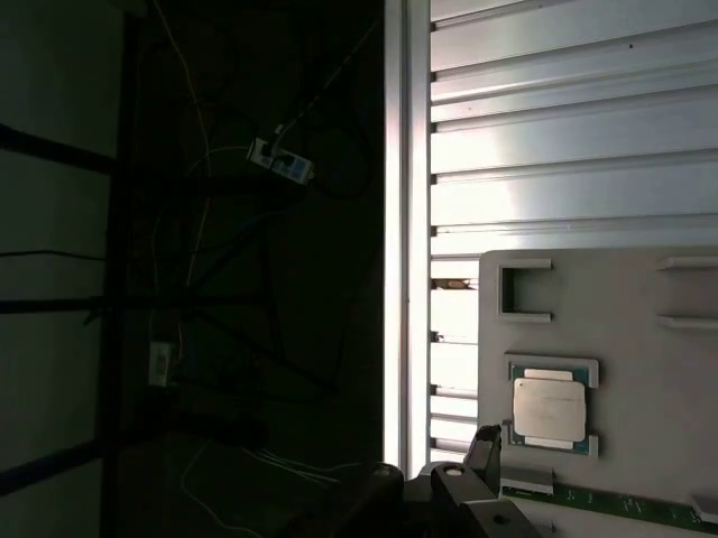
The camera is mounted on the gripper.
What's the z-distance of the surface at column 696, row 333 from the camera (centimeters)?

The camera is separated from the surface at column 696, row 333 by 24.5 centimeters.

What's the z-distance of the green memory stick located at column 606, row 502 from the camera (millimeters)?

The green memory stick located at column 606, row 502 is at a depth of 254 millimeters.

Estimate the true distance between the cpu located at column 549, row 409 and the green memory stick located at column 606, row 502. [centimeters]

The distance separating the cpu located at column 549, row 409 and the green memory stick located at column 606, row 502 is roughly 5.8 centimeters.

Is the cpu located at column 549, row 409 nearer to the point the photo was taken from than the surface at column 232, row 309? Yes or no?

Yes.

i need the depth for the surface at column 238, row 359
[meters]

From where the picture was taken, the surface at column 238, row 359 is about 1.484 meters away.

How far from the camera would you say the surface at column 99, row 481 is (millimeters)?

In camera coordinates, the surface at column 99, row 481 has a depth of 1614 millimeters.

